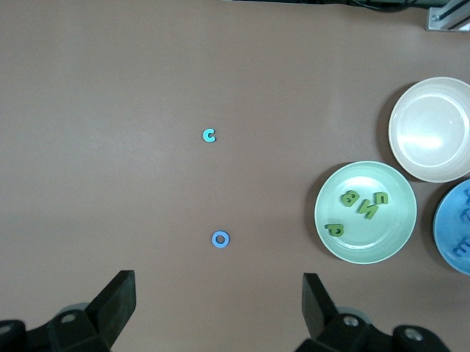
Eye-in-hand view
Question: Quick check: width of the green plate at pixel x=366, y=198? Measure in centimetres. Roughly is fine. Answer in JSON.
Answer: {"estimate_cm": 20}

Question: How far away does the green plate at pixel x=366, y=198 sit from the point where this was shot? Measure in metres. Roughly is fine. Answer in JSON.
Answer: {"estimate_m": 0.56}

